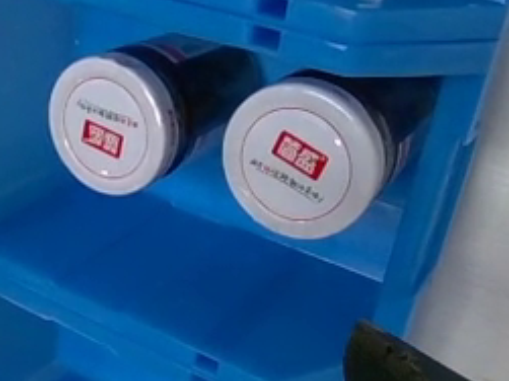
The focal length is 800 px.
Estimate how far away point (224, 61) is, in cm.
36.9
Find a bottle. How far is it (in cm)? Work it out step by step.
Location: (132, 108)
Endpoints: (138, 45), (173, 169)
Apparent span = √((173 - 138)² + (169 - 45)²) = 129 px
Actual span ≈ 5.6 cm
Depth = focal length · actual span / apparent span = 800 · 5.6 / 129 = 34.7 cm
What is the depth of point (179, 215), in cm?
44.3
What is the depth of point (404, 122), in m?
0.311
